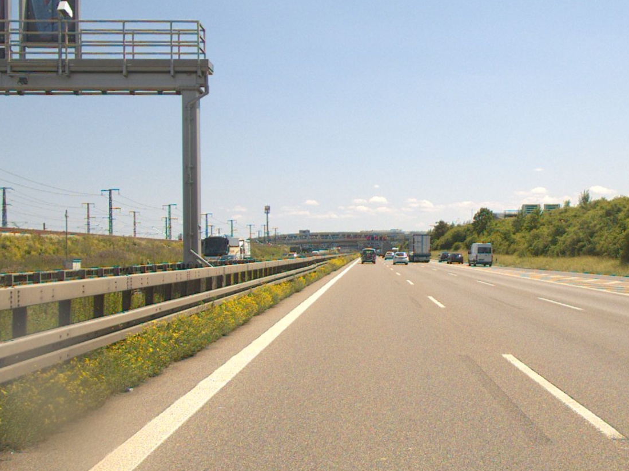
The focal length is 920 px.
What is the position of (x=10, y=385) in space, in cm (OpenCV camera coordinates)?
(-247, 117, 774)

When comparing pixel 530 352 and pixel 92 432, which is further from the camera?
pixel 530 352

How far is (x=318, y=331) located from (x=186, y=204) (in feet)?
29.6

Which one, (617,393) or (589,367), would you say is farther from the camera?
(589,367)

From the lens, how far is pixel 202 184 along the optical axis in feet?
82.7

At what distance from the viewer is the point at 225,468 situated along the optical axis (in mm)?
6389

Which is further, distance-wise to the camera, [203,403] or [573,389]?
[573,389]

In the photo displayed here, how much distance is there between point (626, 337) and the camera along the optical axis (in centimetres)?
1590

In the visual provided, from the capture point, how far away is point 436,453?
22.4ft

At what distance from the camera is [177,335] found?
12706mm

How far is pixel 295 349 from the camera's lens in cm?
1398

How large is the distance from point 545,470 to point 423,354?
7156mm

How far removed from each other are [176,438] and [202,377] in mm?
3434

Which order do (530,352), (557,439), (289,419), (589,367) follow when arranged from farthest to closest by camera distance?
1. (530,352)
2. (589,367)
3. (289,419)
4. (557,439)

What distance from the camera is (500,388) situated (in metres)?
10.00

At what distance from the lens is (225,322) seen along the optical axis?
1634cm

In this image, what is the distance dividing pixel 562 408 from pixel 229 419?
3168mm

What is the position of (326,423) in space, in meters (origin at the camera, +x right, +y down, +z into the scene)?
(0.11, 1.59, 8.16)

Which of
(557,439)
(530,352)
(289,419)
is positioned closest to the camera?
(557,439)

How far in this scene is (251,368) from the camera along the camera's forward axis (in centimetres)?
1175

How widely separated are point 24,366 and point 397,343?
7.93 meters

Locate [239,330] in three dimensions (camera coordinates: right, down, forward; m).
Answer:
(-1.39, 1.68, 17.30)

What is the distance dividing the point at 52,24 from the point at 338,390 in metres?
19.4
